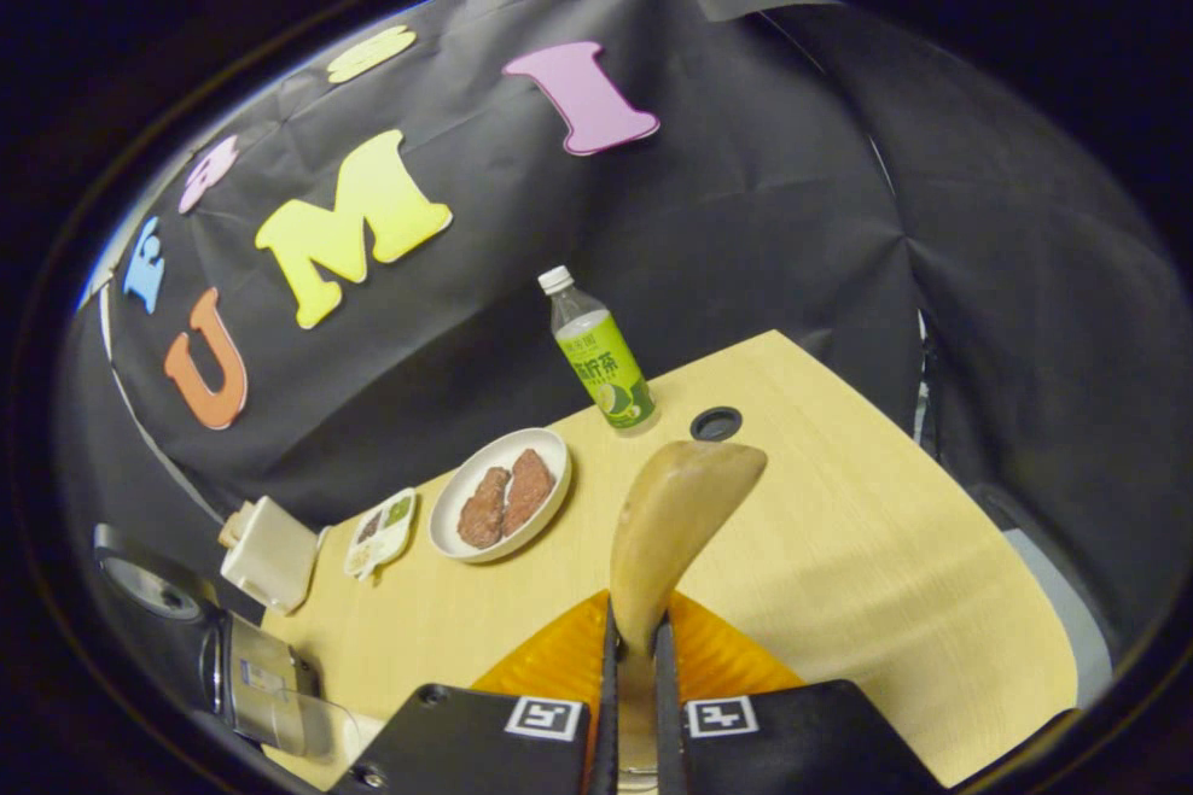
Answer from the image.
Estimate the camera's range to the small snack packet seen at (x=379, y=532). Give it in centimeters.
It's 49.2 cm away.
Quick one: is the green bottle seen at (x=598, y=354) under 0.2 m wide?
yep
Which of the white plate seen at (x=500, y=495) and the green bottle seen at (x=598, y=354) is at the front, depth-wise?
That's the green bottle.
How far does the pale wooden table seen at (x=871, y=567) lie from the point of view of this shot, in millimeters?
About 207 mm.
